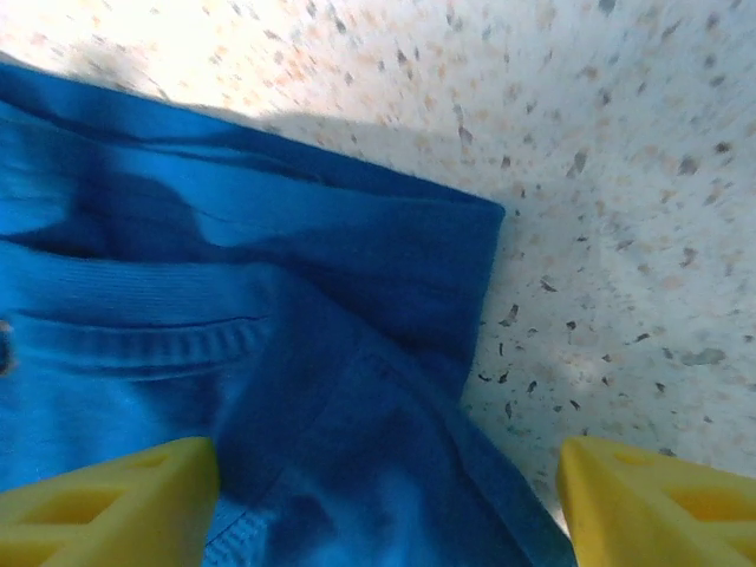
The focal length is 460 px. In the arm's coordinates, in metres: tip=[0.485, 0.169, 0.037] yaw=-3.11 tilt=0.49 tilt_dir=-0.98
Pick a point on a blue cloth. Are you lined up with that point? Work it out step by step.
Blue cloth: at (268, 294)
Where the gripper would land: (387, 458)
Error right in the picture ≈ -0.028 m
Error up in the picture ≈ 0.033 m
Picture right, in the arm's axes = (cos(yaw), sin(yaw)) = (cos(-3.11), sin(-3.11)) = (-1.000, -0.032)
Picture up, in the arm's axes = (-sin(yaw), cos(yaw)) = (0.032, -1.000)
Move = error right × picture right + error up × picture up = -0.028 × (-1.000, -0.032) + 0.033 × (0.032, -1.000) = (0.029, -0.032) m
Target = tip + move = (0.485, 0.169) + (0.029, -0.032) = (0.514, 0.137) m
Distance to move = √(0.029² + (-0.032)²) = 0.043 m
Lined up (within 0.02 m)? 0.043 ≥ 0.02, so no
